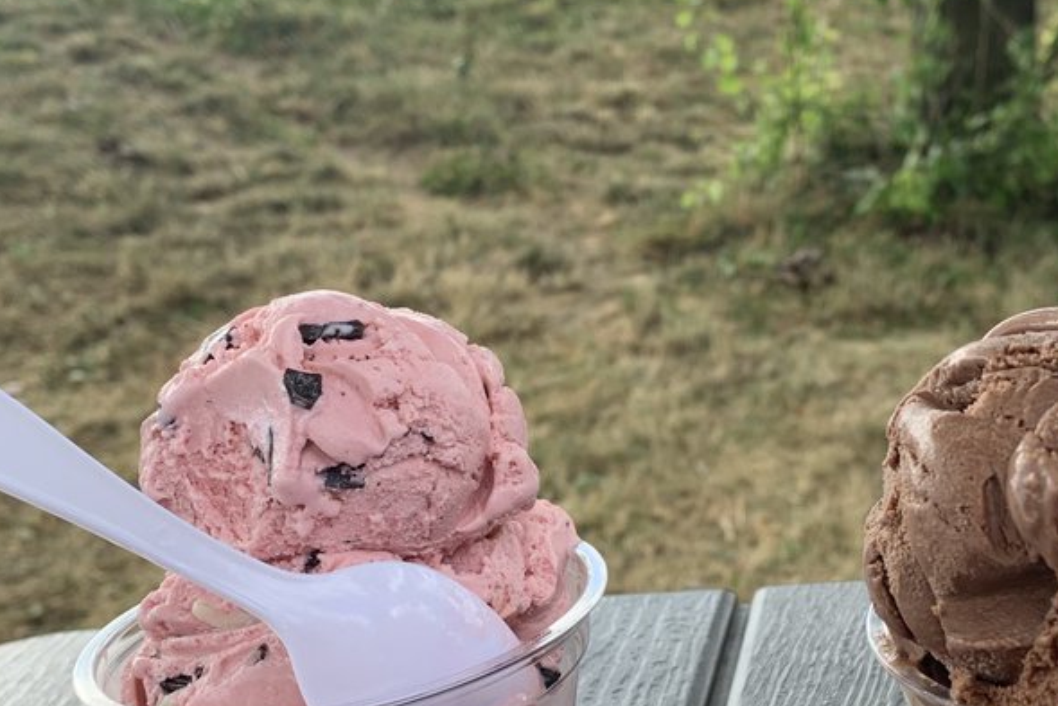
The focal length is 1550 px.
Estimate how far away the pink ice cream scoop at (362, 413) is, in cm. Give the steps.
Edges: (142, 435), (528, 435)
Physical size ≈ 7.4 cm
Size in pixels = 528 - 142 = 386 px
Distance from the camera = focal length × physical size / size in pixels = 1550 × 7.4 / 386 = 29.7 cm
